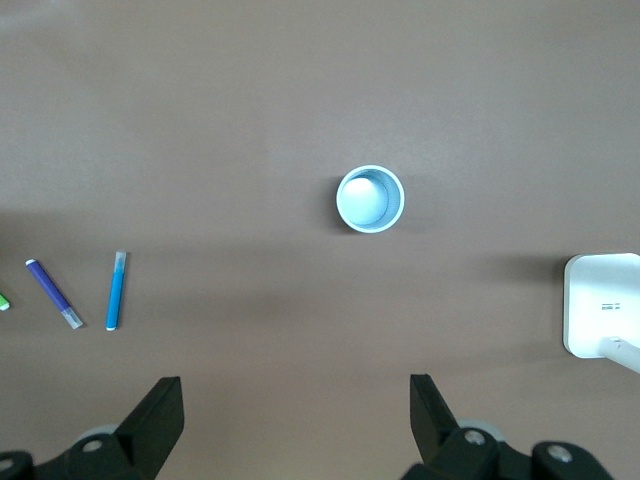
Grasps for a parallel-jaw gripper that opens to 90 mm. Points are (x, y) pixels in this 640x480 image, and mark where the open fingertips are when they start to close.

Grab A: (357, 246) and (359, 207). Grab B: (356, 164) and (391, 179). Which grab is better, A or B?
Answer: A

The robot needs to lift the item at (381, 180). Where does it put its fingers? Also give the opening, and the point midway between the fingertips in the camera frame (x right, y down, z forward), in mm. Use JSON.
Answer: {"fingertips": [[377, 234], [395, 172]], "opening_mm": 90, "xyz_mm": [91, -53, 547]}

